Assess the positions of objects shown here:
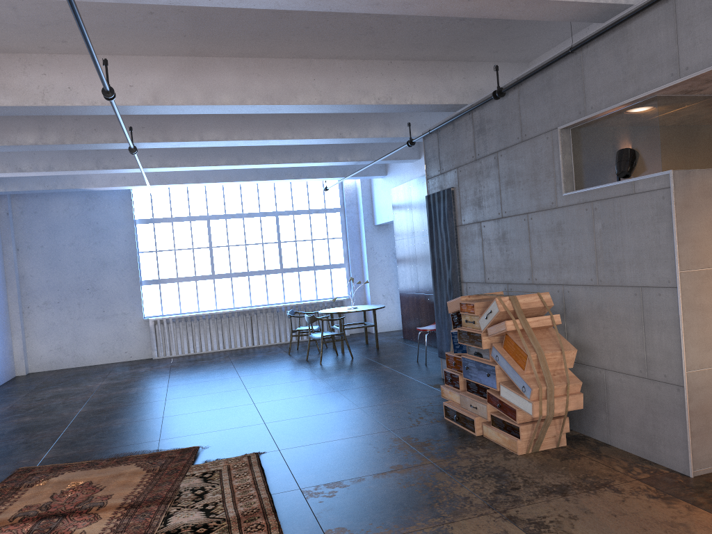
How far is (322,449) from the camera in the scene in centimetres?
568

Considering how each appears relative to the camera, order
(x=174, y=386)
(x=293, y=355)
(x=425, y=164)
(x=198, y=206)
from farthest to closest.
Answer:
(x=198, y=206) → (x=293, y=355) → (x=174, y=386) → (x=425, y=164)

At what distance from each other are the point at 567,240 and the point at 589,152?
2.55 ft

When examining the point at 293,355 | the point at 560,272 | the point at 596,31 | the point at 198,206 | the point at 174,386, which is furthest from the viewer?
the point at 198,206

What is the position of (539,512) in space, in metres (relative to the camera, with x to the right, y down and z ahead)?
(1.01, 1.49, 3.95)

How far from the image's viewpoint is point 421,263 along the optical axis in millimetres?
11597

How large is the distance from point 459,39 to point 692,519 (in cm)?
504

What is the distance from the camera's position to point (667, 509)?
12.6ft

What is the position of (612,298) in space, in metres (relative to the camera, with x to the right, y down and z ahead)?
(1.84, 0.15, 4.94)

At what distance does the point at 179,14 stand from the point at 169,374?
7.05 meters

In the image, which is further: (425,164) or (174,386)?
(174,386)

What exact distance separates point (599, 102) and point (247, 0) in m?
2.77

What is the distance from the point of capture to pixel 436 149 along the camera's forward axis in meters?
7.97

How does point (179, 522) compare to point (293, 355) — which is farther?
point (293, 355)

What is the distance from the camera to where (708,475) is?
431 cm

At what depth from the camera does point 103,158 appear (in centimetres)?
965

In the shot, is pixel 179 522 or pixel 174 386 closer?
pixel 179 522

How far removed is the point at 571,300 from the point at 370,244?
29.9 feet

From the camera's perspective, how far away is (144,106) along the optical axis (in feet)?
20.6

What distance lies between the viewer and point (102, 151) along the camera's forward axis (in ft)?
31.7

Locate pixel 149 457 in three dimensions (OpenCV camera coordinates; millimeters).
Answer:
(-2190, 1668, 5789)

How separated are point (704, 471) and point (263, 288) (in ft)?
36.0

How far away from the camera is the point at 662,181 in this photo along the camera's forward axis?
432 cm
